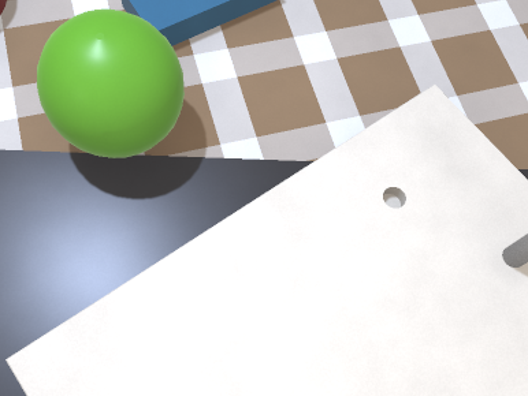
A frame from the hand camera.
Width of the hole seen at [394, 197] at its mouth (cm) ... 1.0
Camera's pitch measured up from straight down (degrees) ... 26
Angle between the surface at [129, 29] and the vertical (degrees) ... 66
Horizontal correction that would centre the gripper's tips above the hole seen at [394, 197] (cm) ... 12.2
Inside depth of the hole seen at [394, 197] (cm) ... 0.6
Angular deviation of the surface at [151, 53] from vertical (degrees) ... 52
